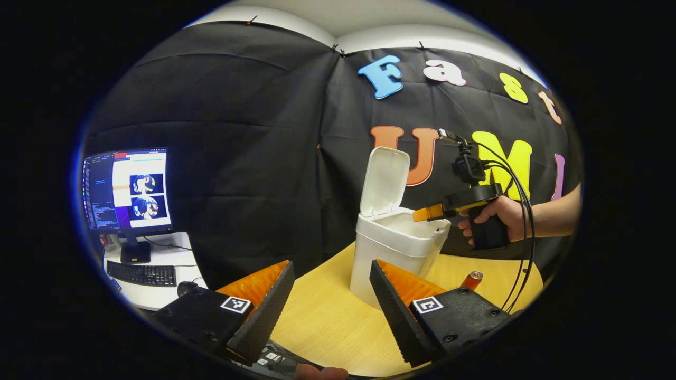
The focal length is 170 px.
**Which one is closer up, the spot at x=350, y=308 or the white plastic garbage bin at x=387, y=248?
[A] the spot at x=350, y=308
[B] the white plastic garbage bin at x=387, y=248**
B

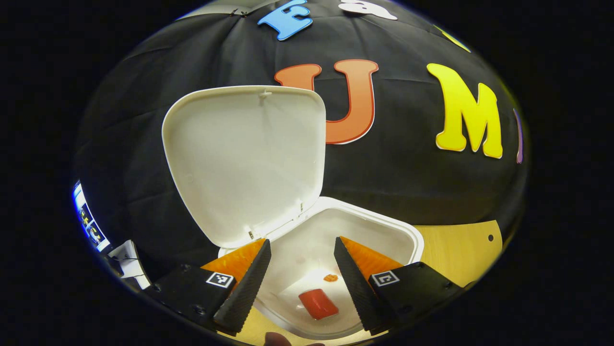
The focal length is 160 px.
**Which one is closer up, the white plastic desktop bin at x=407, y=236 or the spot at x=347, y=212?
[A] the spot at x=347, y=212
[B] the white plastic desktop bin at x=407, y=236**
B

